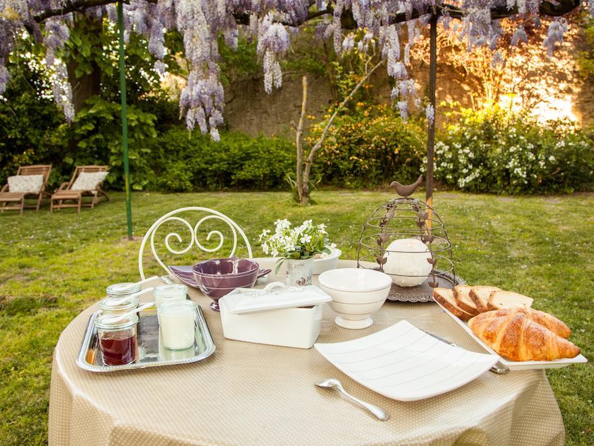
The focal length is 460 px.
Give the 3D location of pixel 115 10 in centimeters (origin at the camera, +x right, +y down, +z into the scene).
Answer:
(-220, -257, 549)

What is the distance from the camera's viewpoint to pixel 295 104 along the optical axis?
431 inches

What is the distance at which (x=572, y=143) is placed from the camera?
749 cm

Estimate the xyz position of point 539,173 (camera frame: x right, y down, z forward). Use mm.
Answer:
(3889, -799, 7357)

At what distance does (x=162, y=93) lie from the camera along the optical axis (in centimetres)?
1081

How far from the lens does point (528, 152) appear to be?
7.43 meters

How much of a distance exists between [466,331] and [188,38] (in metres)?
2.82

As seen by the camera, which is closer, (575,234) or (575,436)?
(575,436)

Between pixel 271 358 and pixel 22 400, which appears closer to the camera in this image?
pixel 271 358

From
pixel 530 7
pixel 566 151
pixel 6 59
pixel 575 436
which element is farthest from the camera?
pixel 566 151

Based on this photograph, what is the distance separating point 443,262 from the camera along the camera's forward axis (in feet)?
14.1

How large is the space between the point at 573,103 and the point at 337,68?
15.7 feet

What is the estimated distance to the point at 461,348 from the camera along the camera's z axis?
1028mm

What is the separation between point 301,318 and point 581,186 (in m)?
8.05

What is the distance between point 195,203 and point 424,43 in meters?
6.14

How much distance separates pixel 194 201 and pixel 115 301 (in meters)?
6.50

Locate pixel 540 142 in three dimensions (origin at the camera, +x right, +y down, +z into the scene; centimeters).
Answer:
(409, -136, 772)

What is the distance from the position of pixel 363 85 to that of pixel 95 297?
811 cm

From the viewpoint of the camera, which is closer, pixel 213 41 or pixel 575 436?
pixel 575 436

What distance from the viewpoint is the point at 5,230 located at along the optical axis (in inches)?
231

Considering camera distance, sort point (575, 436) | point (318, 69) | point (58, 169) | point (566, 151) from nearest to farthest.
point (575, 436), point (566, 151), point (58, 169), point (318, 69)

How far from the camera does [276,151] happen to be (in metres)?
9.29

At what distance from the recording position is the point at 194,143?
9.94m
